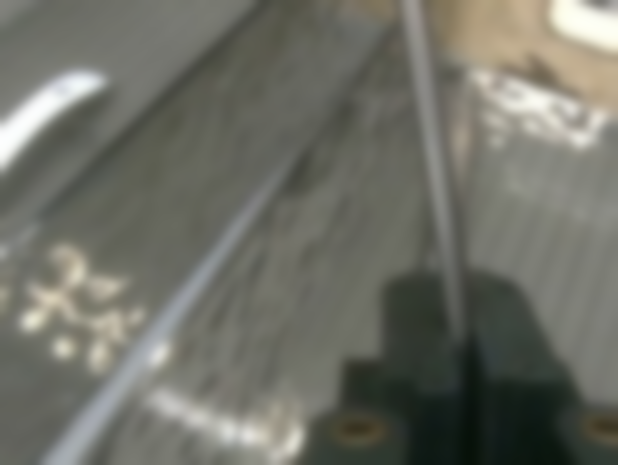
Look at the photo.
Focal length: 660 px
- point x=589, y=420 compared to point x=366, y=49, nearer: point x=589, y=420
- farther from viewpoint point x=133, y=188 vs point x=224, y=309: point x=133, y=188
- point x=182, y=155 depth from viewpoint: 8 inches
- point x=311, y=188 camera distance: 7 inches
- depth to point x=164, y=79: 12 inches
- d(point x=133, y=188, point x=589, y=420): 6 inches
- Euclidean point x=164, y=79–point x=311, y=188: 5 inches
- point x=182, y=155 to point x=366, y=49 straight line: 5 inches
